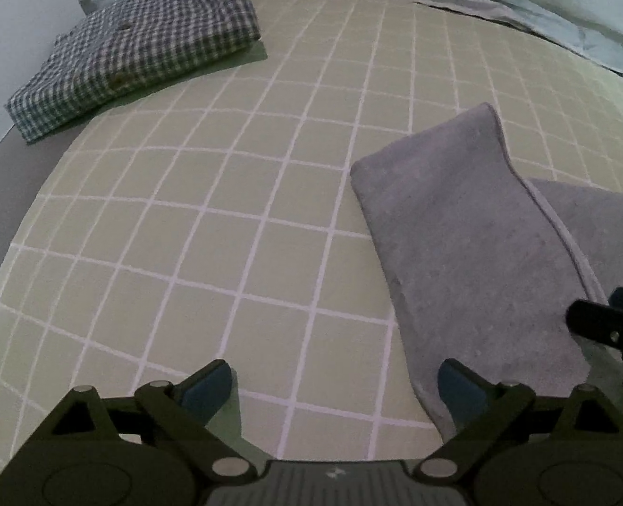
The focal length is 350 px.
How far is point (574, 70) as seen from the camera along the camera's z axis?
320mm

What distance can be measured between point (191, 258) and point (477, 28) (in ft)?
1.453

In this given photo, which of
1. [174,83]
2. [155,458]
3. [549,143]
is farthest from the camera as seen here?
[174,83]

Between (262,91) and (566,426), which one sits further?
(262,91)

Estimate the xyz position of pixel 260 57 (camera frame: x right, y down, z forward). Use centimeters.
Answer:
(-5.2, -19.0, 30.4)

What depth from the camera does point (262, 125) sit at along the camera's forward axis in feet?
0.815

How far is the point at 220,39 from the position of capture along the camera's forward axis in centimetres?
27.0

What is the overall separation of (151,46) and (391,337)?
0.313m

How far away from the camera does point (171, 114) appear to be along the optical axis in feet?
0.870

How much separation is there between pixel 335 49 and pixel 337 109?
106mm

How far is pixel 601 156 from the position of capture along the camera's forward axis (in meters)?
0.234

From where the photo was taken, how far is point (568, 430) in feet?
0.193

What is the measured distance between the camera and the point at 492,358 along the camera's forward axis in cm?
14.5

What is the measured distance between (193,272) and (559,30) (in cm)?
57.6

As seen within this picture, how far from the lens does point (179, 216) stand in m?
0.210

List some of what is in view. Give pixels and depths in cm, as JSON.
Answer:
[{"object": "checked shirt", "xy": [141, 57], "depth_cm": 25.9}, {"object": "green gridded mat", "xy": [193, 222], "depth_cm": 20.7}]

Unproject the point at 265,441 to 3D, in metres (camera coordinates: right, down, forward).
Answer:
(-0.023, 0.086, 0.145)

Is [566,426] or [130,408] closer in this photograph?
[566,426]
